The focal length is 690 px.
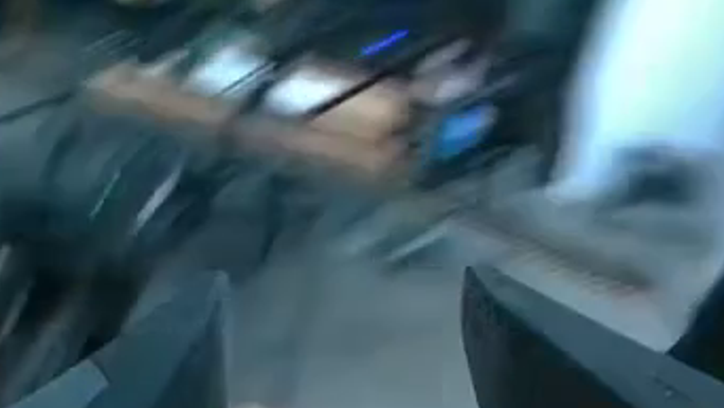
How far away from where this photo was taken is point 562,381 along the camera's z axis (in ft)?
0.257

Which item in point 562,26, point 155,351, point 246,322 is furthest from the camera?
point 562,26

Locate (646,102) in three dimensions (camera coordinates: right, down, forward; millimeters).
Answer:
(1502, -547, 3833)

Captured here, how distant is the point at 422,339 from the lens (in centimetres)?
254.6

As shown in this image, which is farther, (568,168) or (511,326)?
(568,168)

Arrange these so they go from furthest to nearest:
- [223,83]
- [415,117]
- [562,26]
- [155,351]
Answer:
[562,26], [415,117], [223,83], [155,351]

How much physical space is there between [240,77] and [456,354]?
1.303 m

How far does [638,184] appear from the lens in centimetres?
390.5

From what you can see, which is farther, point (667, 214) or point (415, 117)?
point (667, 214)

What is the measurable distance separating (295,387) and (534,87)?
87.30 inches

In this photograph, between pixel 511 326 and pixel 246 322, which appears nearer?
pixel 511 326

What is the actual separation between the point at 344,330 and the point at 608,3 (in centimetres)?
237.3

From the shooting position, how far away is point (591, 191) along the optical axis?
3.943m

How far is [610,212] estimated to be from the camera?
3.828m

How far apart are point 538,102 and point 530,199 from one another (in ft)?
1.678

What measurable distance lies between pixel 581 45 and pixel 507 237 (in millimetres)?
1205

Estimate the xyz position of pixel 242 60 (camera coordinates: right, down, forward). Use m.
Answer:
(-0.344, -0.411, 1.918)

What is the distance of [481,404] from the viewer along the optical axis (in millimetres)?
101

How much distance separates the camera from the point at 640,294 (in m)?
3.087

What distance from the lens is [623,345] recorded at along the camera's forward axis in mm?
81

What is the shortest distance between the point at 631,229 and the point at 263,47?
8.025ft

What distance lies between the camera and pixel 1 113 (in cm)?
328.5

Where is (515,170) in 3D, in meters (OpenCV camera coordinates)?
(0.776, -0.178, 3.650)
